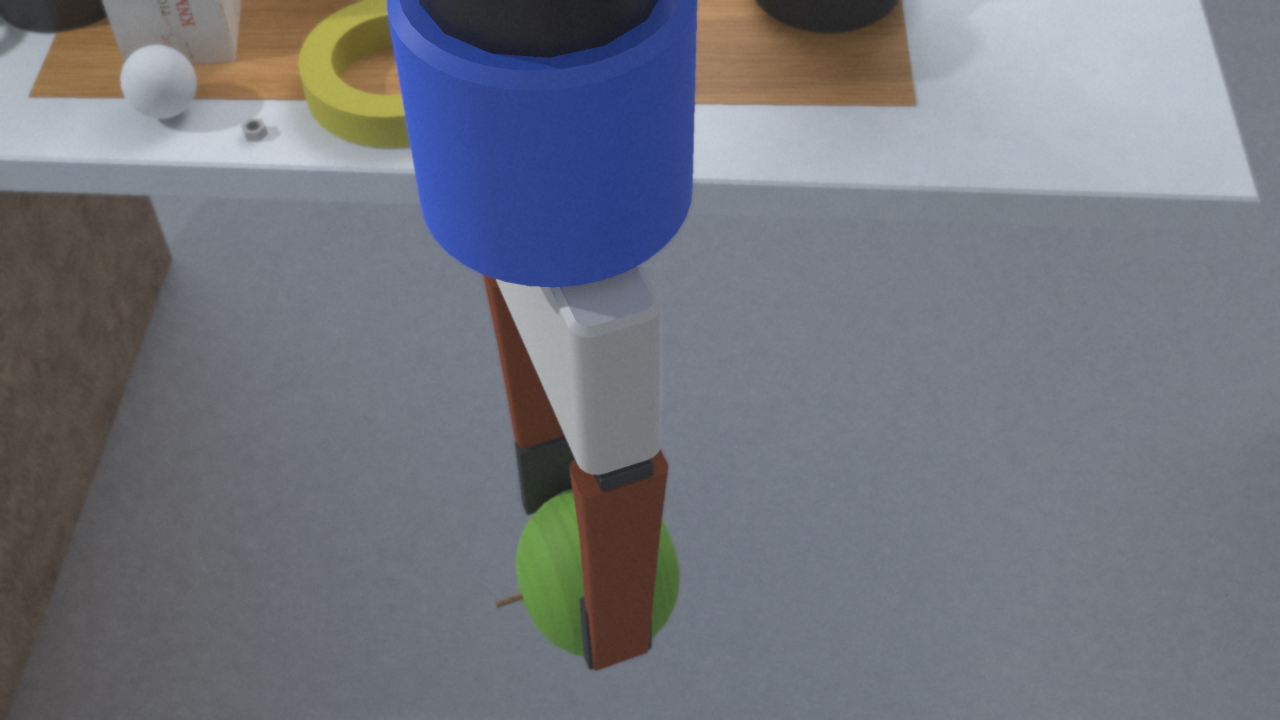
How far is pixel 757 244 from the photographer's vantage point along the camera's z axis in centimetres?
211.8

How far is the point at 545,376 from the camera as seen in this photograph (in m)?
0.42

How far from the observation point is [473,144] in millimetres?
337

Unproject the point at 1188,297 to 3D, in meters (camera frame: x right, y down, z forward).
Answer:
(0.757, -0.086, 2.043)

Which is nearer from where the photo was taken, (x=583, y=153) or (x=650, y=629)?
(x=583, y=153)

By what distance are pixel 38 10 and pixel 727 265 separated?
1.27 meters

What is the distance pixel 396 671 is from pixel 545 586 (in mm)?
1233

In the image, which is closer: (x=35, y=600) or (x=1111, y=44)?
(x=1111, y=44)

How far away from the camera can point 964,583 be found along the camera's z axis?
5.767ft

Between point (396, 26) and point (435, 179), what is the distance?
40mm

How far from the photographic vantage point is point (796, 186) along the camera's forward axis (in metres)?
0.85

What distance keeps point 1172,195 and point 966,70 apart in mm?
149

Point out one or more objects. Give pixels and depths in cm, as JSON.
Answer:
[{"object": "nut", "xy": [254, 129], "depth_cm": 88.1}]

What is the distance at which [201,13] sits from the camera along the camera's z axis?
89.1 centimetres

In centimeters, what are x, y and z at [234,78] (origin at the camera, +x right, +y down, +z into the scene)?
(-24.9, -17.3, 91.0)

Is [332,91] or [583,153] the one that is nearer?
[583,153]

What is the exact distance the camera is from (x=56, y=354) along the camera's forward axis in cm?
175.0

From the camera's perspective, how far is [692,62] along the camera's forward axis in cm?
34.9
